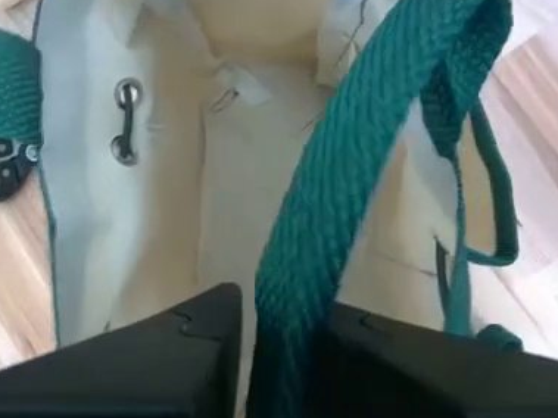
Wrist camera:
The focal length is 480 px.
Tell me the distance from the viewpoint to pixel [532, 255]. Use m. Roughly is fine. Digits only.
0.24

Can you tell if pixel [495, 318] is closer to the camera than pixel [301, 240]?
Nope

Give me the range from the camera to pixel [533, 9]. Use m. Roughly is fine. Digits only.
0.24

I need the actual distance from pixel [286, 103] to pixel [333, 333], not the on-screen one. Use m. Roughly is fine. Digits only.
0.18

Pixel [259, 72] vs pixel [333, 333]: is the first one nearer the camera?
Nope

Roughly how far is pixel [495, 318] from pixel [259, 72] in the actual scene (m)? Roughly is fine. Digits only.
0.16

